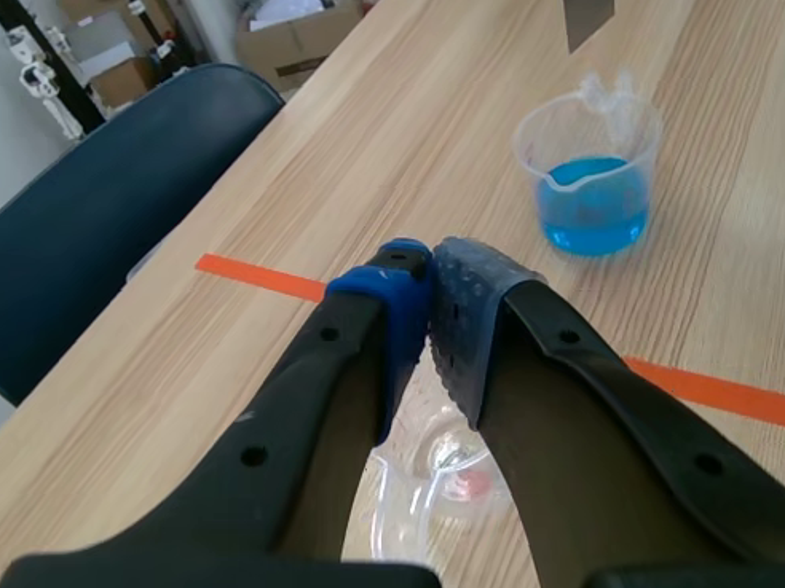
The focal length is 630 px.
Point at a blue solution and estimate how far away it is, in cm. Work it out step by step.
Location: (594, 220)
Edge pixels: (536, 206), (648, 206)
Size in pixels = 648 - 536 = 112 px
Real size ~ 7.2 cm
Distance = focal length * real size / size in pixels = 630 * 7.2 / 112 = 40.5 cm
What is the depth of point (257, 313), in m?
0.523
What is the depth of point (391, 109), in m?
0.666
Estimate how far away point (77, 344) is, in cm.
56.9
